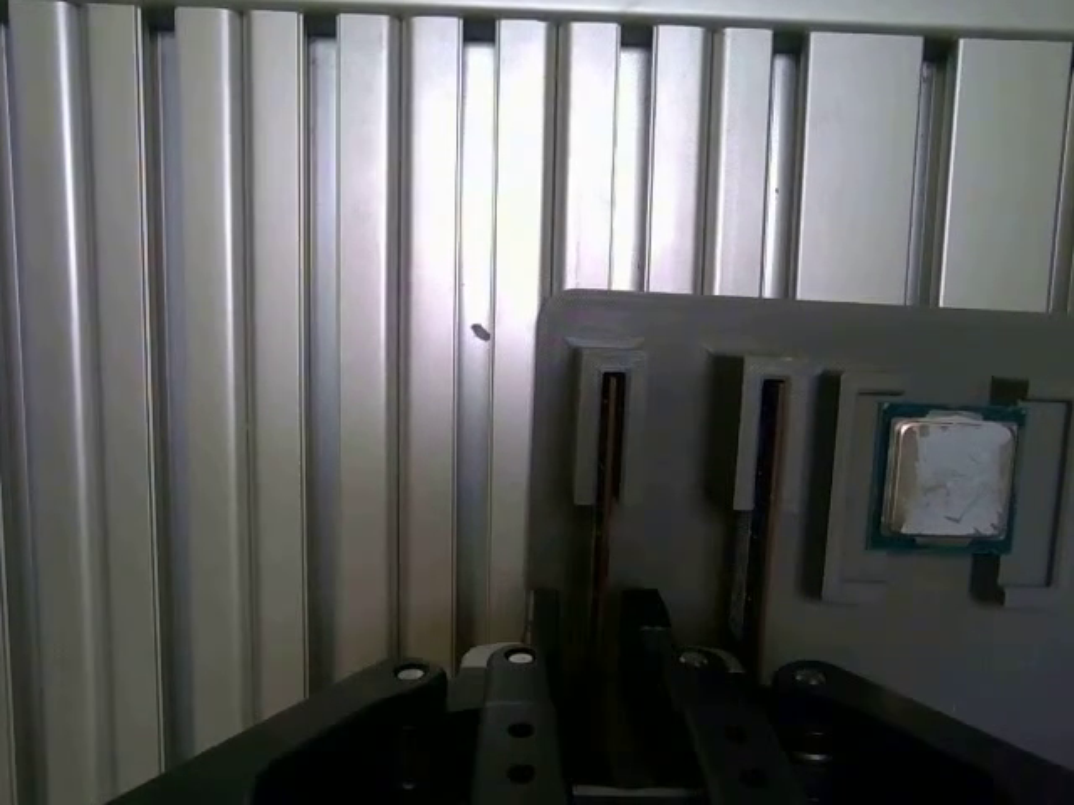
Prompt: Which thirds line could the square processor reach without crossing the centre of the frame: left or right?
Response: right

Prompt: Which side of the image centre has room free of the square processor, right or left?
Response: left

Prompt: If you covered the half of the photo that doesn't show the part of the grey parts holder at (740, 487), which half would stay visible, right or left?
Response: right

